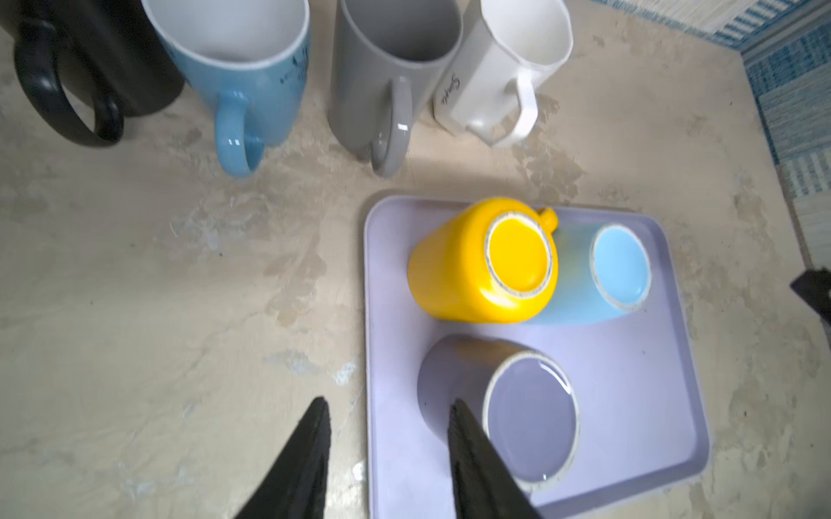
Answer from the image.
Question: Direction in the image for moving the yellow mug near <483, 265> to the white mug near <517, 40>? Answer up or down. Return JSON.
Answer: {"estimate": "up"}

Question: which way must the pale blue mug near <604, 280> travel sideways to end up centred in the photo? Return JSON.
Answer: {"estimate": "left"}

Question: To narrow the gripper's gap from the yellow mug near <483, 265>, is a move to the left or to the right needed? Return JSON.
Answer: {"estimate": "right"}

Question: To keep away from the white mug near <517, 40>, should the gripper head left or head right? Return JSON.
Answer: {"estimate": "left"}

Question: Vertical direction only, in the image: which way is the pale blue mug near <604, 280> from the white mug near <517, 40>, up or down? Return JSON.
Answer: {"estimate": "down"}

